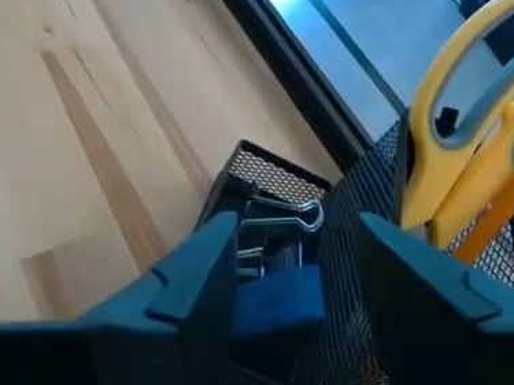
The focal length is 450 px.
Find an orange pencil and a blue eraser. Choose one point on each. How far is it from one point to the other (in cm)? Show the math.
Orange pencil: at (507, 200), depth ≈ 16.2 cm
Blue eraser: at (280, 302), depth ≈ 16.1 cm
Gap in the image plane ≈ 9.1 cm
Depth gap = 16.2 - 16.1 = 0.1 cm
Straight-line distance = sqrt(gap in the image plane^2 + depth gap^2) = sqrt(9.1^2 + 0.1^2) = 9.1 cm
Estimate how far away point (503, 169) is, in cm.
16.1
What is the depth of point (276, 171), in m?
0.232
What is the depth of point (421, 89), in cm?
15.6
